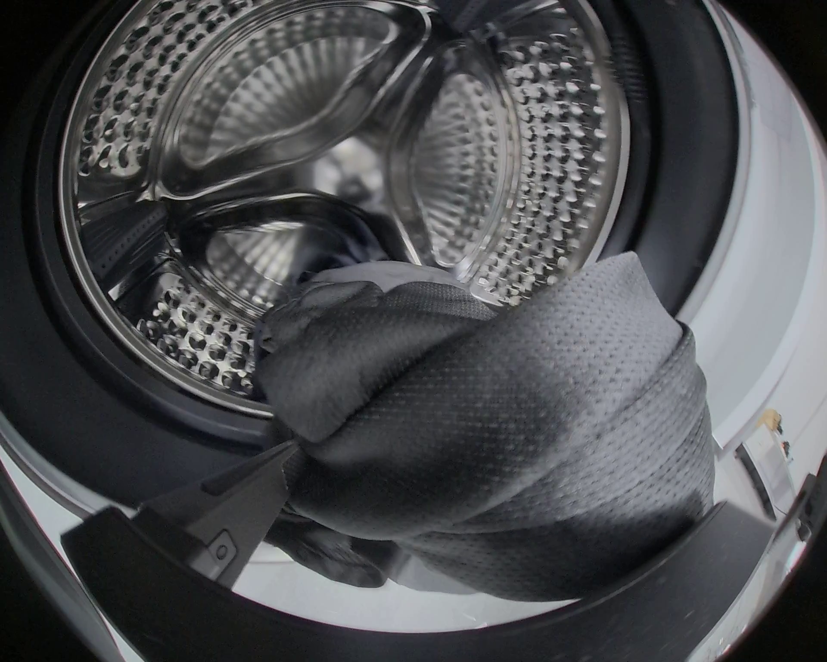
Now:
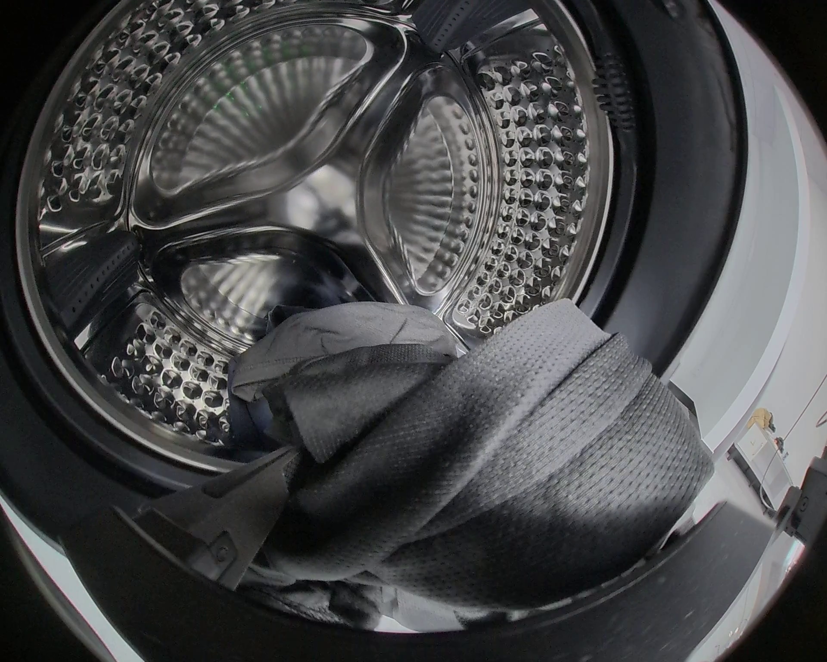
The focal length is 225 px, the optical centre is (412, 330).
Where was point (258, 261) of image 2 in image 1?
[283, 229]
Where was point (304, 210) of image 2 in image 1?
[329, 181]
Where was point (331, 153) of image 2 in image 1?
[356, 126]
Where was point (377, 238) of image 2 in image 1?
[401, 208]
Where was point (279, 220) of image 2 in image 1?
[306, 188]
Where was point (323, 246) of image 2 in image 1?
[349, 212]
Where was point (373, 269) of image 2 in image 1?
[397, 238]
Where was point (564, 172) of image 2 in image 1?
[584, 147]
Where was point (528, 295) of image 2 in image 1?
[549, 265]
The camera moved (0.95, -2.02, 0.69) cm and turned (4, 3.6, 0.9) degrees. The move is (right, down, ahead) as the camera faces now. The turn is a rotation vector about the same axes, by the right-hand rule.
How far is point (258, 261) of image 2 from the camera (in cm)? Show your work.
In image 1: (283, 229)
Lens distortion: too large to triangulate
Depth by eye ≈ 23.2 cm
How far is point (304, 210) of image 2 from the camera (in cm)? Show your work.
In image 1: (329, 181)
Lens distortion: too large to triangulate
Depth by eye ≈ 21.0 cm
